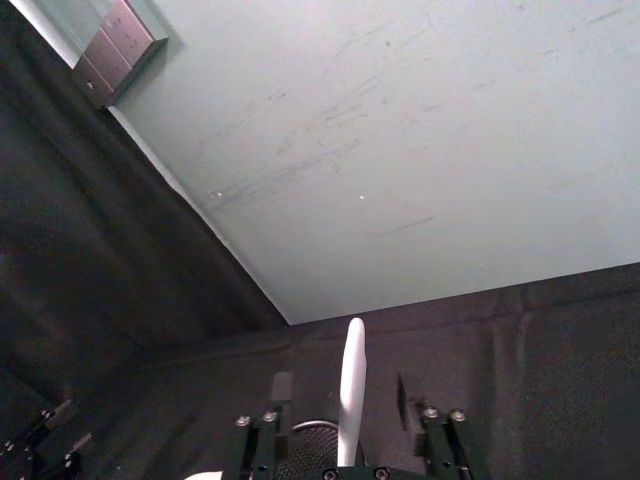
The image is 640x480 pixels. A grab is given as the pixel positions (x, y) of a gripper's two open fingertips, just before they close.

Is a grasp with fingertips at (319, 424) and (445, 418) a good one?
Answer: Yes

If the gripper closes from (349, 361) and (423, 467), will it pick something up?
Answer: Yes

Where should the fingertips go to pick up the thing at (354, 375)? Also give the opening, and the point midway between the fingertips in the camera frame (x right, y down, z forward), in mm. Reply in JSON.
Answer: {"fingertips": [[346, 404], [417, 389]], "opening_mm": 34, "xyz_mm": [26, 66, 166]}

